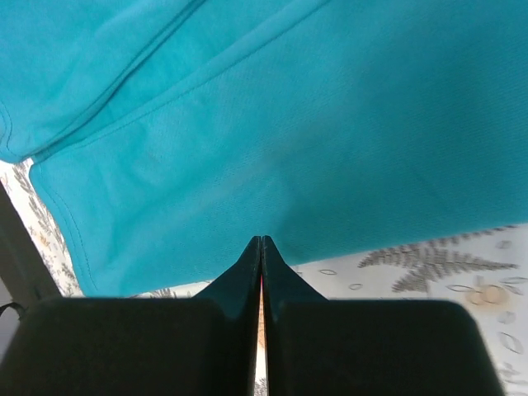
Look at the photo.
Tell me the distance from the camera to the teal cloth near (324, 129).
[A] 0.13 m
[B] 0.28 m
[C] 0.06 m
A
